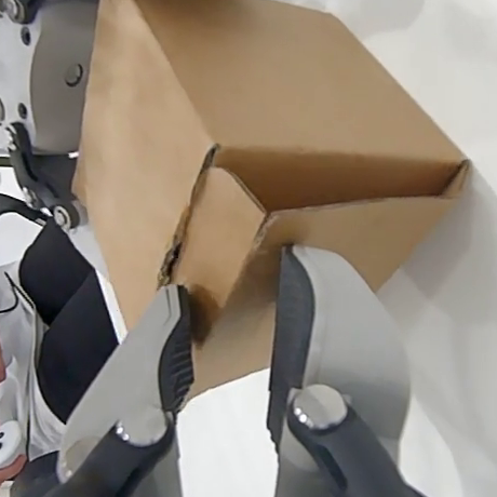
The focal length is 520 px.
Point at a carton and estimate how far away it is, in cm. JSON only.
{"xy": [265, 96], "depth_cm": 12.5}
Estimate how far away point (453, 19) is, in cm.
14.0
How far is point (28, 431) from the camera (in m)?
0.872
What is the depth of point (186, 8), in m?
0.142
